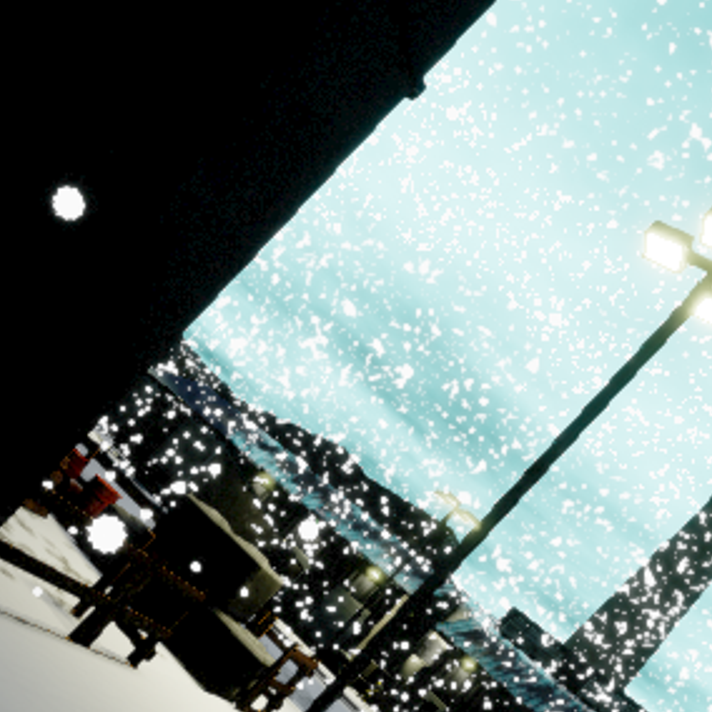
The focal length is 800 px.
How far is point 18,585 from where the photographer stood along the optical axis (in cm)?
789

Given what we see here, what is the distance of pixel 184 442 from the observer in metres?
36.8

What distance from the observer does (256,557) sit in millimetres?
11734

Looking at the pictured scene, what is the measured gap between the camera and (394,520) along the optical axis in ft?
160

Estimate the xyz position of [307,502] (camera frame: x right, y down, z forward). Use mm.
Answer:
(-2907, 8512, 44549)

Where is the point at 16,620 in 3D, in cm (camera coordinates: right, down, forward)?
(-296, 230, 634)

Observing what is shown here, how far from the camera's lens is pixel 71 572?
34.5 ft

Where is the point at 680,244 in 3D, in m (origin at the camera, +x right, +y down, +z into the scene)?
(4.78, -1.48, 13.60)

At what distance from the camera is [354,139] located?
5.69m

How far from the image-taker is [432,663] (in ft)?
162

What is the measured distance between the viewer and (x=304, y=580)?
157ft

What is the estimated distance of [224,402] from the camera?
56.0m
